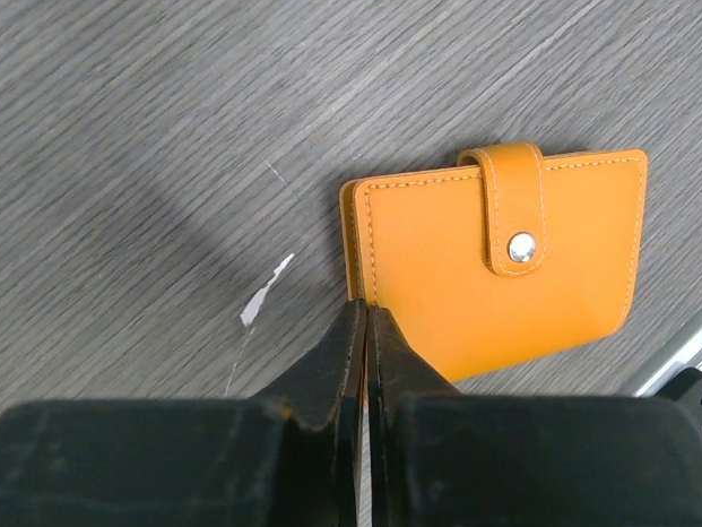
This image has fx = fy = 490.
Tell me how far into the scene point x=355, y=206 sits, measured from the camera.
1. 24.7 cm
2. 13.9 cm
2
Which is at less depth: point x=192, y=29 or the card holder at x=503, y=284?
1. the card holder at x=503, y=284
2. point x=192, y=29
2
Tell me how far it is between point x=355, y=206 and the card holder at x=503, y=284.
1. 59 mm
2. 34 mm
1
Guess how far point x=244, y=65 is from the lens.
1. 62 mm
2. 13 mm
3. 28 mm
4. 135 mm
4
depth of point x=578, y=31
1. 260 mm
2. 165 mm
2
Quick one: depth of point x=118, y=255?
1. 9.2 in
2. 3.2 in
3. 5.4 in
3
